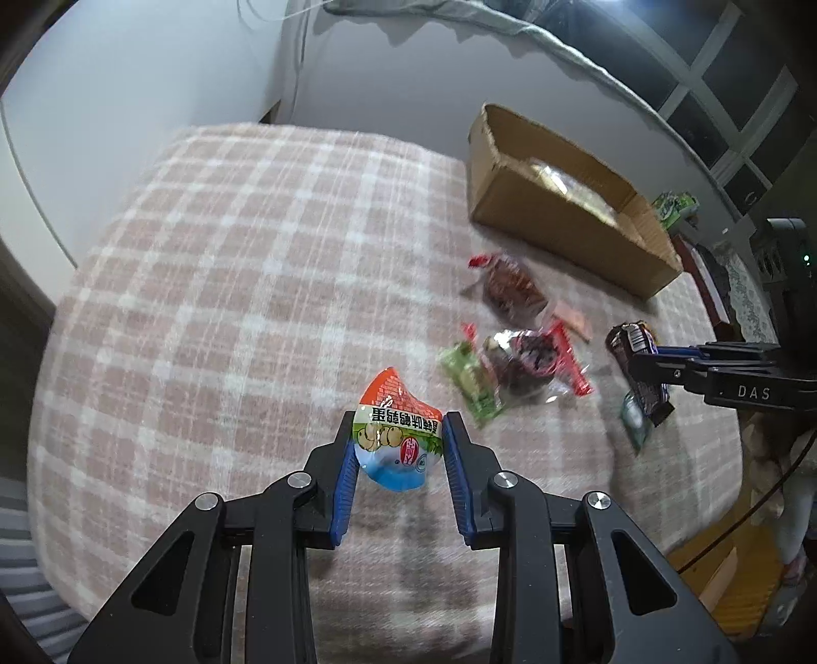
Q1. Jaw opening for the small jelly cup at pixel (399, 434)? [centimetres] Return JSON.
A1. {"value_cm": 3}

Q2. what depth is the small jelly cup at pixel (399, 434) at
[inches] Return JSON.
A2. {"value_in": 4}

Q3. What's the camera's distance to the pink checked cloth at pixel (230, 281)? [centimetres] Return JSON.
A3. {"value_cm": 17}

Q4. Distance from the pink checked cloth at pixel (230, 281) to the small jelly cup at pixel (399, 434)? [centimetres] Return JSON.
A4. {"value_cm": 14}

